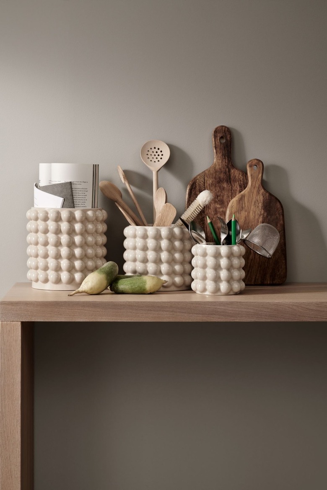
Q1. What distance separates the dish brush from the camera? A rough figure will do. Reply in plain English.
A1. The dish brush sits about 1.9 m away.

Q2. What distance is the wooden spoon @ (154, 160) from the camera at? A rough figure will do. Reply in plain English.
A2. Its depth is about 2.0 m.

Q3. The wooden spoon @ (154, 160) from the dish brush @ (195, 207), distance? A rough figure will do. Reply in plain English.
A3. roughly 0.2 m

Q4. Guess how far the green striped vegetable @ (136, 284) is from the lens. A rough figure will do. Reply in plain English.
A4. About 1.8 m from the camera.

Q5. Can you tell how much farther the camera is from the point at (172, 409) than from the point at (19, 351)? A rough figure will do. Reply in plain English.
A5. 0.3 m farther.

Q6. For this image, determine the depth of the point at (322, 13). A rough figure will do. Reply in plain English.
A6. Depth: 2.0 m.

